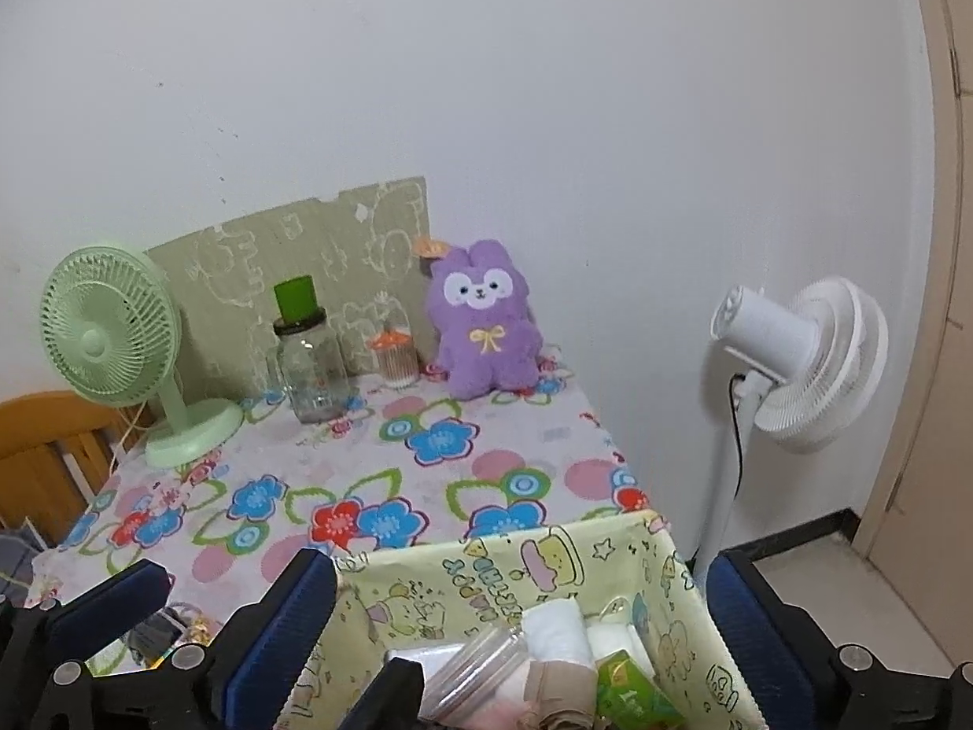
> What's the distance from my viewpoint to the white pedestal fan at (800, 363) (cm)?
About 62.3 cm.
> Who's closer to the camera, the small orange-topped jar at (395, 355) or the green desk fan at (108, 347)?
The green desk fan.
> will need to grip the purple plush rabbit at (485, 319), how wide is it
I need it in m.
About 0.131 m.
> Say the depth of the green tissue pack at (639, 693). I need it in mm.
About 211 mm.
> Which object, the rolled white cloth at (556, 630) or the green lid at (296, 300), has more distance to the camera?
The green lid.
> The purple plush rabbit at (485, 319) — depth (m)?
About 0.597 m.
